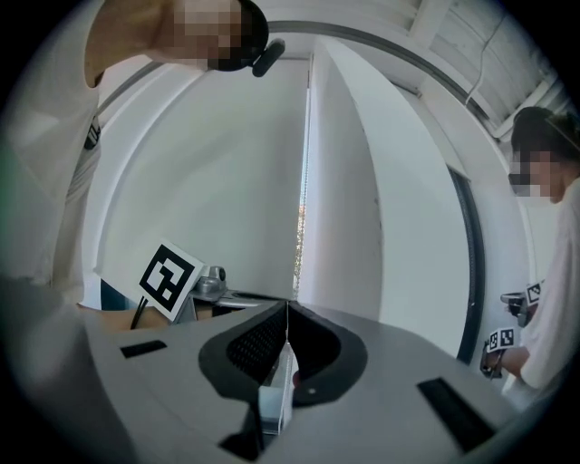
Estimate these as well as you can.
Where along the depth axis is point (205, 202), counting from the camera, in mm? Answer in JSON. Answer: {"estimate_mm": 276}
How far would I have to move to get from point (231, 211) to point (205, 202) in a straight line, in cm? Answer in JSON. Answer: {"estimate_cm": 7.1}
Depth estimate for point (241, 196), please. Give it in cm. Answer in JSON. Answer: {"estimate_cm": 28.3}
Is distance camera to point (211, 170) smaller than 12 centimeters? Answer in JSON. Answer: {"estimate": false}
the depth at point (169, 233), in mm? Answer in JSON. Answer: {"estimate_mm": 256}
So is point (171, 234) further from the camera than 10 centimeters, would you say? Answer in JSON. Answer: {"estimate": true}
